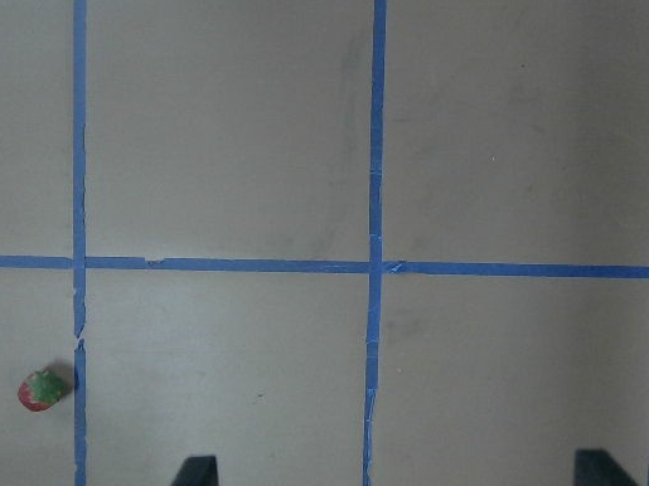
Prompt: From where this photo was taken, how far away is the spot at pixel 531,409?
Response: 18.6 inches

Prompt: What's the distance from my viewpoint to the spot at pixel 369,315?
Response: 18.8 inches

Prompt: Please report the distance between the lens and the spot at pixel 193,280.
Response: 19.1 inches

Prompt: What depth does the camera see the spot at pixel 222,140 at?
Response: 18.8 inches

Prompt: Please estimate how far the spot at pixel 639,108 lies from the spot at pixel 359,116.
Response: 8.8 inches

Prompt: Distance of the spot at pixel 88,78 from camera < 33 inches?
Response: yep

